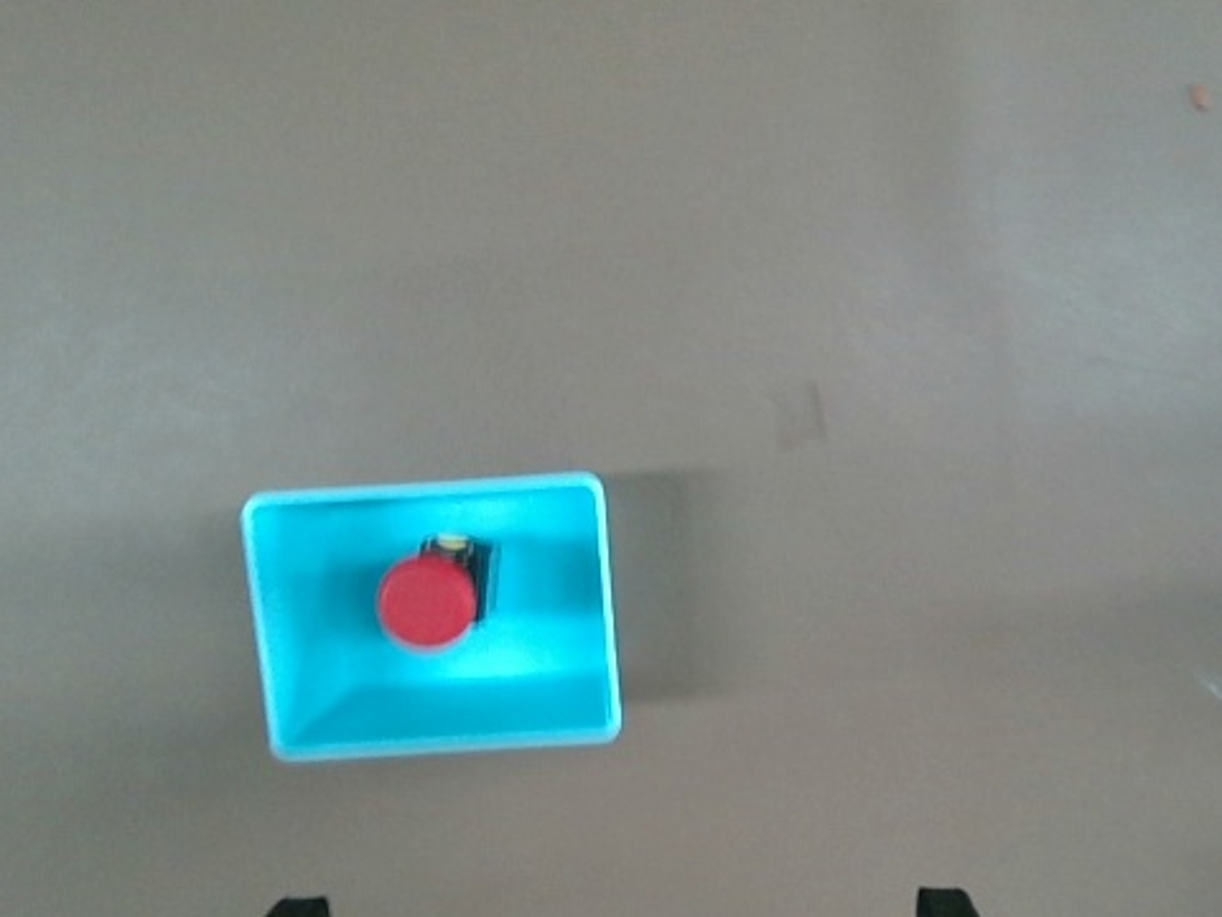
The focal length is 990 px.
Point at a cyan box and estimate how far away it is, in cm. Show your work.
Pixel: (561, 661)
Edge pixels: (256, 630), (612, 606)
Span in pixels = sqrt((612 - 256)^2 + (630 - 606)^2) = 357 px
Actual span ≈ 15.5 cm
Distance from the camera = focal length * actual span / span in pixels = 990 * 15.5 / 357 = 43.0 cm
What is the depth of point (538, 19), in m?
0.430
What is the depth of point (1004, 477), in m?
0.463
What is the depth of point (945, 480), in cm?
46.2
